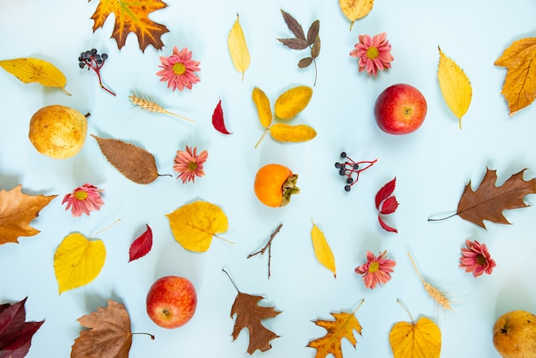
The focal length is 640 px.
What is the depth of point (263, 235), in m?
0.829
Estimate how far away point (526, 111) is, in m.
0.829
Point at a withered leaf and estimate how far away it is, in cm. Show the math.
Location: (129, 160)
Edges: (91, 134), (157, 177)
Apparent span = sqrt((157 - 91)^2 + (177 - 134)^2) = 79 px
True span ≈ 10.1 cm
Depth = focal length * true span / apparent span = 640 * 10.1 / 79 = 81.8 cm
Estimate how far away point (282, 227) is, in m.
0.829
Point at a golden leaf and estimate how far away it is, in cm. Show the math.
Location: (454, 86)
Edges: (440, 49), (461, 128)
Apparent span = sqrt((461 - 440)^2 + (128 - 49)^2) = 82 px
True span ≈ 10.6 cm
Depth = focal length * true span / apparent span = 640 * 10.6 / 82 = 82.7 cm
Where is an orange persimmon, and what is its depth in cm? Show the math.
Location: (275, 185)
Edges: (255, 190), (297, 179)
Apparent span = sqrt((297 - 255)^2 + (190 - 179)^2) = 43 px
True span ≈ 5.4 cm
Depth = focal length * true span / apparent span = 640 * 5.4 / 43 = 80.4 cm
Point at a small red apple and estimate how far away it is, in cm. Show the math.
Location: (400, 109)
Edges: (376, 122), (424, 96)
Apparent span = sqrt((424 - 376)^2 + (122 - 96)^2) = 55 px
True span ≈ 6.8 cm
Depth = focal length * true span / apparent span = 640 * 6.8 / 55 = 79.1 cm
